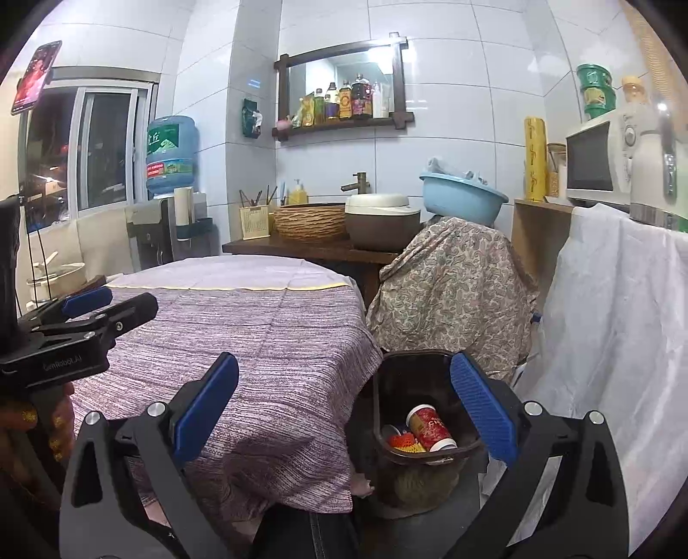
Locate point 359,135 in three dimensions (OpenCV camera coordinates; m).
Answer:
(0.074, -0.724, 1.204)

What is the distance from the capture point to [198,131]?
1061 mm

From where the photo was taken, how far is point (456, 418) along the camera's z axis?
0.50 meters

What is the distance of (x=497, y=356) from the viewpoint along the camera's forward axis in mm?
798

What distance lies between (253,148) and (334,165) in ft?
1.45

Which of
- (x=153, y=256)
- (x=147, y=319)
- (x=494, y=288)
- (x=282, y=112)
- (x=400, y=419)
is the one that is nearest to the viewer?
(x=147, y=319)

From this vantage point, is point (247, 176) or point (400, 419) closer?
point (400, 419)

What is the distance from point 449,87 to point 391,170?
54.7 cm

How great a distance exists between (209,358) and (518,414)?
359 mm

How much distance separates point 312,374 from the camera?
301 mm

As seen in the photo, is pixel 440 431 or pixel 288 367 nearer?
pixel 288 367

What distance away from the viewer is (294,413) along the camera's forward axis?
0.25 meters

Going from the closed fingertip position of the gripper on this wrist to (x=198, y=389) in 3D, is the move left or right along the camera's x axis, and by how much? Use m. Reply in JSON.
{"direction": "left", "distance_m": 0.054}

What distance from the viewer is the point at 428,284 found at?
820 millimetres

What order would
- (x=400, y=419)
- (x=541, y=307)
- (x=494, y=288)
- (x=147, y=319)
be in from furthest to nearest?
(x=541, y=307) → (x=494, y=288) → (x=400, y=419) → (x=147, y=319)

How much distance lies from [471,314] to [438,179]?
0.47 meters

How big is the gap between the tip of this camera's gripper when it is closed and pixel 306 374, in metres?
0.20

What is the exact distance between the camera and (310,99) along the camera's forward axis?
113.8 centimetres

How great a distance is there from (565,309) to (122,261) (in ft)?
5.71

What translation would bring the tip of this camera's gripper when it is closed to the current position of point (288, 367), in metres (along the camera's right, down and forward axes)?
(-0.071, 0.075, 0.186)

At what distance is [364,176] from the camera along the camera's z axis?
1.18 m

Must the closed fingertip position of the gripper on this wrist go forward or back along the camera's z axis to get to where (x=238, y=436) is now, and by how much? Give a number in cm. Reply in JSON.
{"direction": "forward", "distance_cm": 7.7}

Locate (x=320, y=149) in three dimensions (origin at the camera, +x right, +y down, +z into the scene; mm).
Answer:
(-131, -690, 1296)

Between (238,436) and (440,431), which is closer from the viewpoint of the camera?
(238,436)

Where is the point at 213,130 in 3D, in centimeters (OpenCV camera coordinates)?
(-64.0, -71.9, 102.9)

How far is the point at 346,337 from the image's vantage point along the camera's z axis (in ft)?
1.26

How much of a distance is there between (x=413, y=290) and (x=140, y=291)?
81.9 centimetres
